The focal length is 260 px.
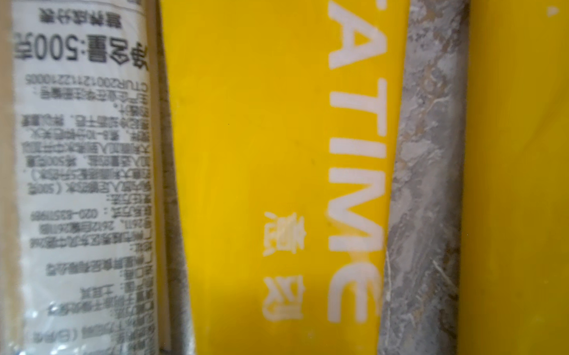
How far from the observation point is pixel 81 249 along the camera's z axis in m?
0.079

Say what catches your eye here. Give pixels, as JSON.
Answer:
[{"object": "yellow PASTATIME bag", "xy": [280, 158]}]

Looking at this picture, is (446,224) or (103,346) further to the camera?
(446,224)

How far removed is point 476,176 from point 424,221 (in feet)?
0.074

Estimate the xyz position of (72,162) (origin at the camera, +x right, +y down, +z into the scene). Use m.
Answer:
(-0.065, -0.004, 0.080)

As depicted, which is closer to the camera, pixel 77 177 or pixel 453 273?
pixel 77 177

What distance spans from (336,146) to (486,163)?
0.193 feet

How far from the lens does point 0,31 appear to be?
8.1cm

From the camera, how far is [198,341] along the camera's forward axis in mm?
63

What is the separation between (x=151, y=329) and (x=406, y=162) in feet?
0.356

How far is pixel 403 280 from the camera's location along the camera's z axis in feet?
0.329

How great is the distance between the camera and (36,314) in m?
0.076

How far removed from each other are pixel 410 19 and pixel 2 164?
0.478 ft

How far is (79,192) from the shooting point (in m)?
0.080

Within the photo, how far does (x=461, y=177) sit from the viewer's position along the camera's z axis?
10.1 cm

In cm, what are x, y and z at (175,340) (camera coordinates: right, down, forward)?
(-4.4, 6.1, 10.1)

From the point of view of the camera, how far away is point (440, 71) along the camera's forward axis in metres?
0.103
